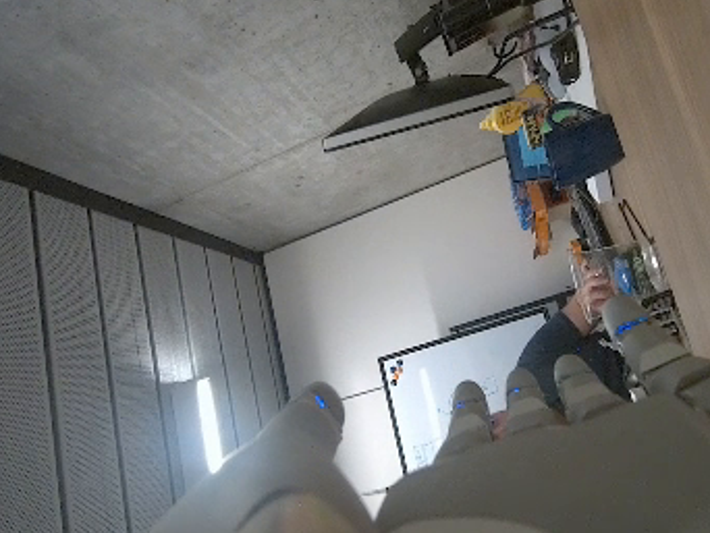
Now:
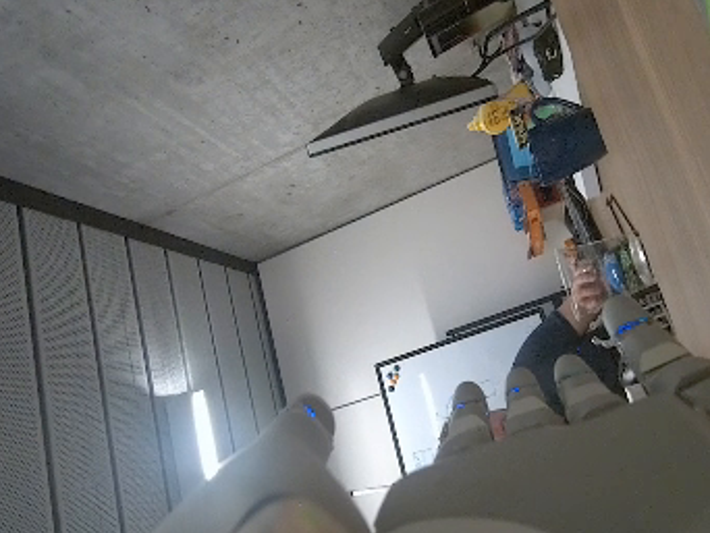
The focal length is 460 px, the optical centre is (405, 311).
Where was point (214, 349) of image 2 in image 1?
[219, 338]
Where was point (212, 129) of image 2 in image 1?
[224, 119]
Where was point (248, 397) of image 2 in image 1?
[251, 387]
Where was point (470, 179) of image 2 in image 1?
[477, 176]
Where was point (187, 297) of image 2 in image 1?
[194, 285]
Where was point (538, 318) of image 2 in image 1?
[542, 318]
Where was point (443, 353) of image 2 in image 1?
[445, 349]
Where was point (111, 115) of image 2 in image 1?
[124, 102]
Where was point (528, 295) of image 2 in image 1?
[532, 294]
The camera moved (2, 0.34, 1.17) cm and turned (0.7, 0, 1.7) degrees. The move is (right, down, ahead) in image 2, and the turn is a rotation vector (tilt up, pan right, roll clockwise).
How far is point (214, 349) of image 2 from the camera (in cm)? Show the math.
Same point in image 1: (219, 338)
Lens distortion: small
With the camera's turn undone = (219, 338) rotated by (-0.7, 0, -1.7) degrees = (220, 349)
Shift in x = 220 - 214 = 6 px, too small to triangulate
Depth by eye ≈ 212.3 cm
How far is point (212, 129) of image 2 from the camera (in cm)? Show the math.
Same point in image 1: (224, 119)
Lens distortion: small, but non-square pixels can throw off triangulation
Depth by eye ≈ 152.7 cm
